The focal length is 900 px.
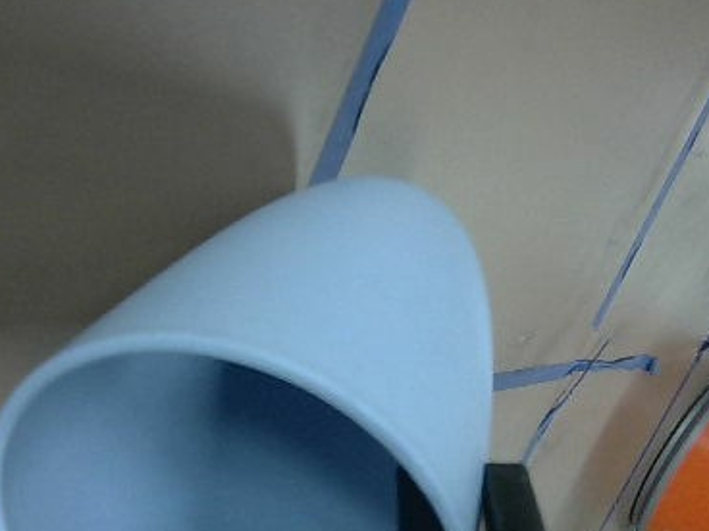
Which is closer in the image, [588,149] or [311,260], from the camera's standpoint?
[311,260]

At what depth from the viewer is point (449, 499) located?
0.425ft

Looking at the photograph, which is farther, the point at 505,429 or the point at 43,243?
the point at 505,429

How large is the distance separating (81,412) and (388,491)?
0.075m

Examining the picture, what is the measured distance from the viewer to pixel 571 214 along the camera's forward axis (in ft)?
1.178

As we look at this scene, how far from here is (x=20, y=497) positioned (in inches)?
5.90

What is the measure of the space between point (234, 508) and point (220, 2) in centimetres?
10.7

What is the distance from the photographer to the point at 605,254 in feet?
1.343

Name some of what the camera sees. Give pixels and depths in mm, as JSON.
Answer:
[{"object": "cup", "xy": [326, 318], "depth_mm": 141}]

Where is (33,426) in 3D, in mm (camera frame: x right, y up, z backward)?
(-53, -27, -151)

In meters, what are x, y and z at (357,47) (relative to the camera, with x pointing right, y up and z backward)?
(0.001, 0.053, -0.222)

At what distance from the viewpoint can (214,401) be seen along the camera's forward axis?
0.207 metres

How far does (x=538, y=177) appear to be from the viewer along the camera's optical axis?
12.77 inches

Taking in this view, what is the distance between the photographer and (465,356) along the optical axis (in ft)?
0.545

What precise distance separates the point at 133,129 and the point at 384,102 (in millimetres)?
77

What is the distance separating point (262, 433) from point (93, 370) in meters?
0.055

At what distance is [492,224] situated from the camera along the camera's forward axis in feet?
1.036

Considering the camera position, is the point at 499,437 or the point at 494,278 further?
the point at 499,437
